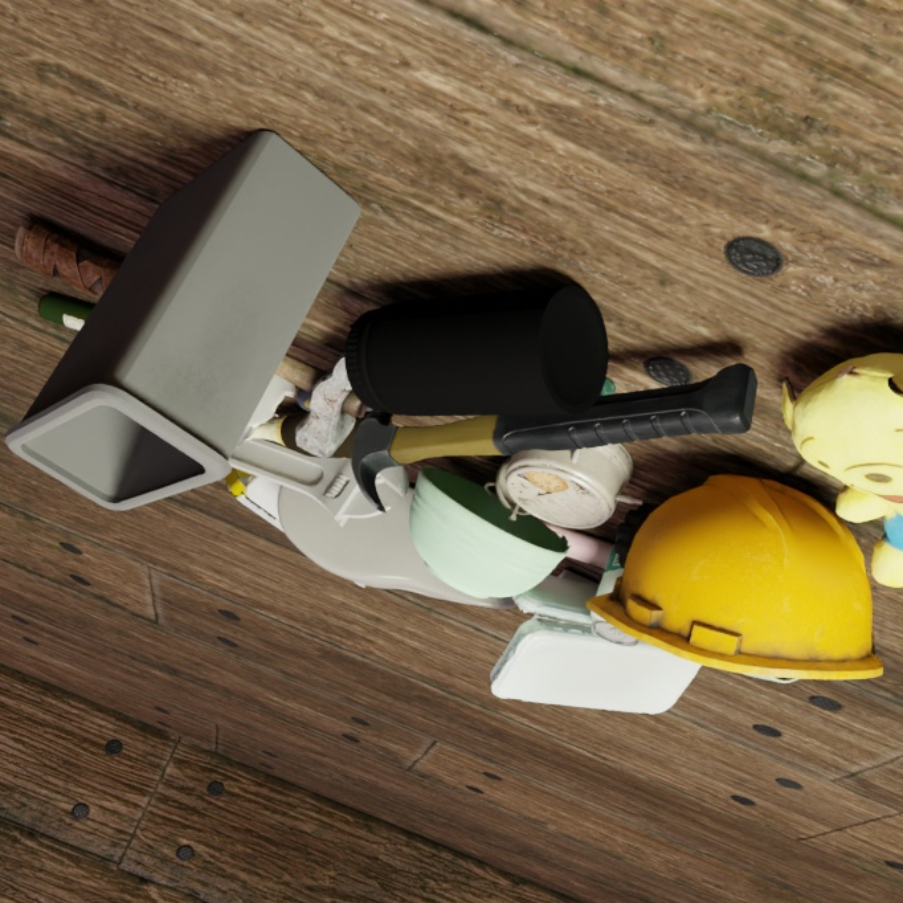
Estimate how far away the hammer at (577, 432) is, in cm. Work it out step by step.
Edges: (352, 467), (754, 409)
Actual span across the view ≈ 29.4 cm
Span in pixels = √((754 - 352)² + (467 - 409)²) = 406 px
Focal length ≈ 1210 px
Depth = focal length × actual span / span in pixels = 1210 × 29.4 / 406 = 87.6 cm
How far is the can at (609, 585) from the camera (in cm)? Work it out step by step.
Edges: (613, 544), (631, 646)
Actual span across the view ≈ 9.3 cm
Span in pixels = √((631 - 613)² + (646 - 544)²) = 104 px
Depth = focal length × actual span / span in pixels = 1210 × 9.3 / 104 = 108.2 cm
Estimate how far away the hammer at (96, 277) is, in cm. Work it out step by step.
Edges: (14, 235), (313, 386)
Actual span across the view ≈ 27.5 cm
Span in pixels = √((313 - 14)² + (386 - 235)²) = 335 px
Depth = focal length × actual span / span in pixels = 1210 × 27.5 / 335 = 99.3 cm
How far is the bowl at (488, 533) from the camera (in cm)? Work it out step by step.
Edges: (415, 481), (554, 569)
Actual span across the view ≈ 14.7 cm
Span in pixels = √((554 - 415)² + (569 - 481)²) = 165 px
Depth = focal length × actual span / span in pixels = 1210 × 14.7 / 165 = 107.8 cm
